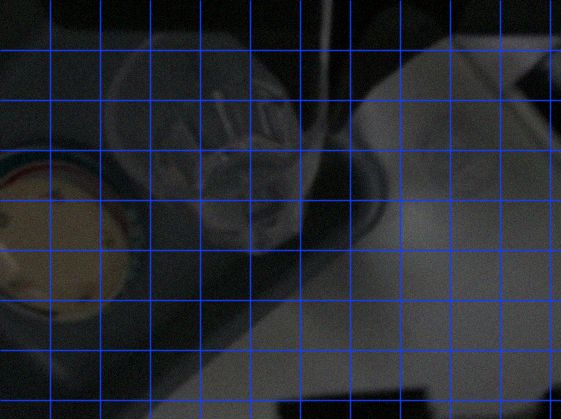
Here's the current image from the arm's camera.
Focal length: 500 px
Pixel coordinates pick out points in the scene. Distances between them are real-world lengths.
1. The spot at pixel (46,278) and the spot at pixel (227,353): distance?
0.224 m
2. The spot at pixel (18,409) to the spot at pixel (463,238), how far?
0.530 m
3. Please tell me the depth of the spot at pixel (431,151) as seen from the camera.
0.523 m
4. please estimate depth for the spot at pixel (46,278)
0.564 m
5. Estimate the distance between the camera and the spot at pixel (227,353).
0.617 m
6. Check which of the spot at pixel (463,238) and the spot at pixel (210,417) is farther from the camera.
the spot at pixel (210,417)
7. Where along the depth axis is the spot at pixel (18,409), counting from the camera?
0.570 m
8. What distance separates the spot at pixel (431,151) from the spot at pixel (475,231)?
0.107 m
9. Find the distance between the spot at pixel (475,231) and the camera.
0.552 m
